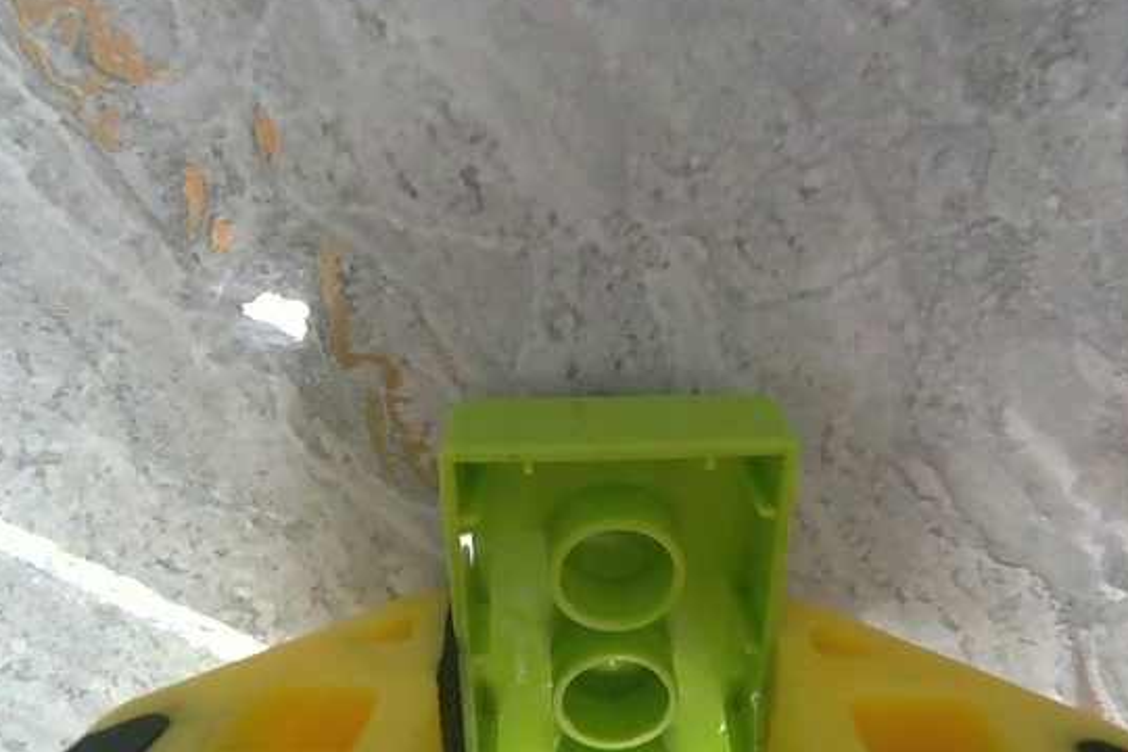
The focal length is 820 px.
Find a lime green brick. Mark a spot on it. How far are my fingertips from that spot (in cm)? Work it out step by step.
Where the fingertips would meet: pixel (575, 595), depth ~ 9.3 cm
Lime green brick: pixel (621, 525), depth ~ 7.5 cm
Ahead = object depth - fingertip depth = 7.5 - 9.3 = -1.8 cm
Right of the fingertips ~ 0.4 cm
Down from the fingertips ~ -1.3 cm
Straight-line distance = sqrt(ahead**2 + right**2 + down**2) = sqrt((-1.8)**2 + 0.4**2 + (-1.3)**2) = 2.3 cm
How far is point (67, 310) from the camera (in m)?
0.080
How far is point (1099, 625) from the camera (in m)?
0.101
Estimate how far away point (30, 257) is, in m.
0.077
